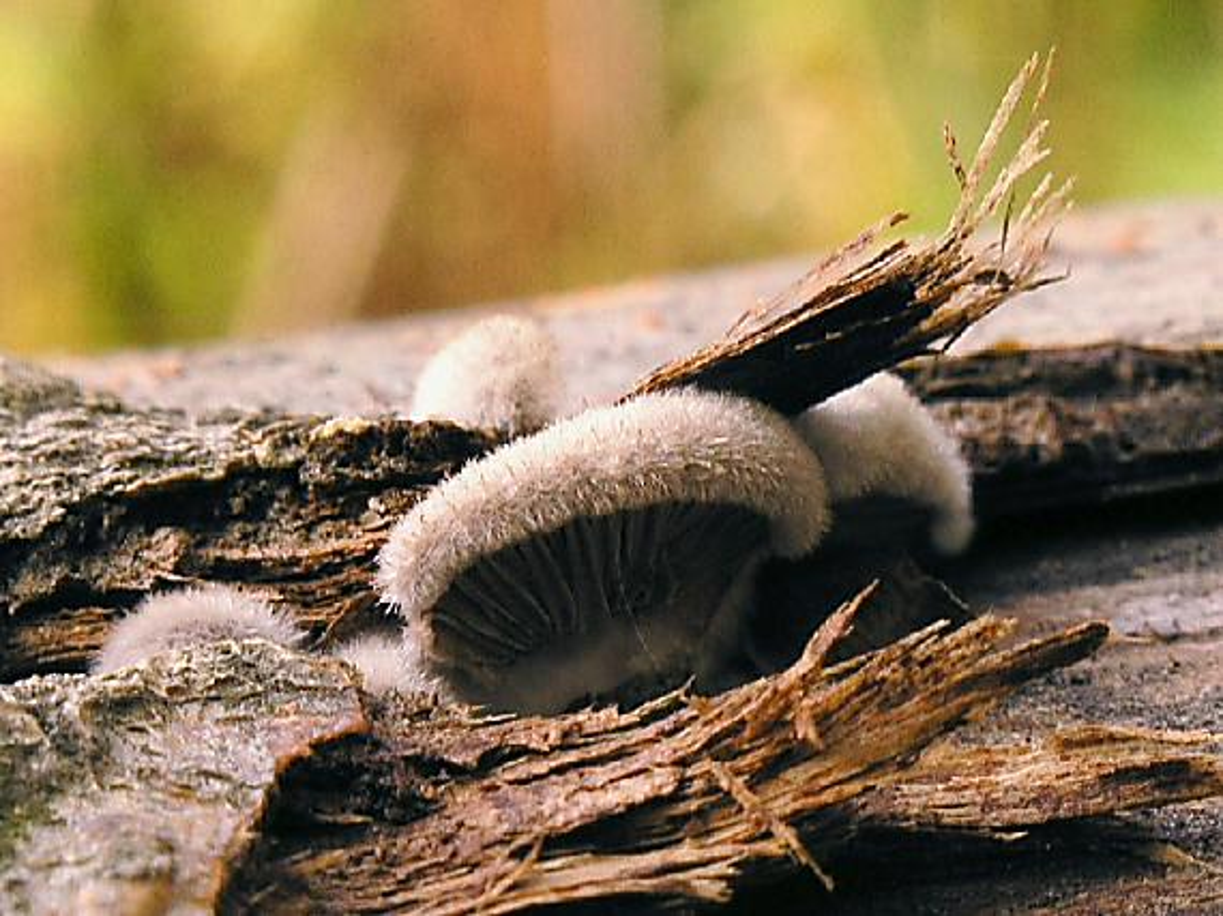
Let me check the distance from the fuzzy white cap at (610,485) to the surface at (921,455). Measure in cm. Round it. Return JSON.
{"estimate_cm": 2}
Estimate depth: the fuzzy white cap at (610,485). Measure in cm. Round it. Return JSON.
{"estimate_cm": 10}
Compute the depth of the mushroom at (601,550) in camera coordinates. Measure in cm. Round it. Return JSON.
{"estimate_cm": 10}
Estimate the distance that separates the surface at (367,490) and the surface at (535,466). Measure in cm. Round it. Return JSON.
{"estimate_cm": 2}
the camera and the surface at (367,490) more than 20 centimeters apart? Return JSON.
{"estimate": false}
